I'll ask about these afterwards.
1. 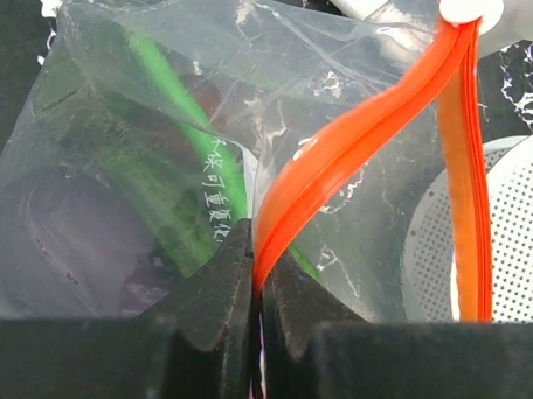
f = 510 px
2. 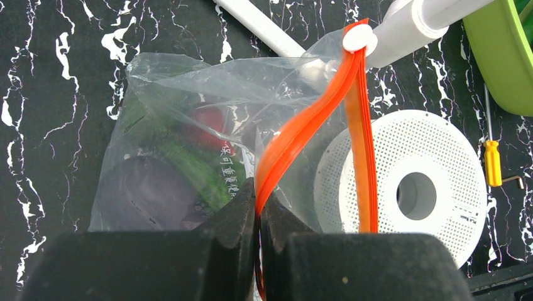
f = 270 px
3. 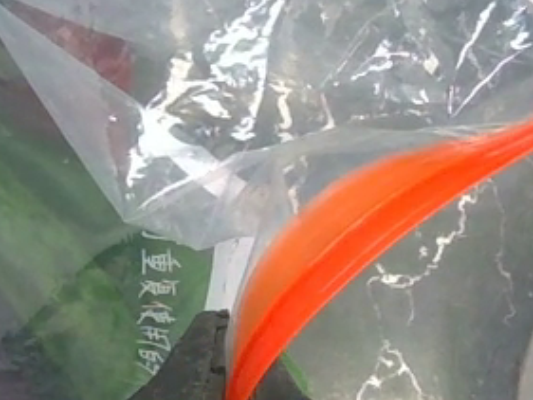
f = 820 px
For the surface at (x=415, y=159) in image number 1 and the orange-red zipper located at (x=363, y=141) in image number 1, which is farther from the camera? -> the surface at (x=415, y=159) in image number 1
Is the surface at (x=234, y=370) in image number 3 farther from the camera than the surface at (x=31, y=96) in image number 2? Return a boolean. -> false
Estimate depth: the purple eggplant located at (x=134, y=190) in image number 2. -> 293 mm
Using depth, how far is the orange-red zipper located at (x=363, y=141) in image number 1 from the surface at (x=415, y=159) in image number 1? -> 250 mm
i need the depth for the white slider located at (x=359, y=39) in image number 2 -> 134 mm
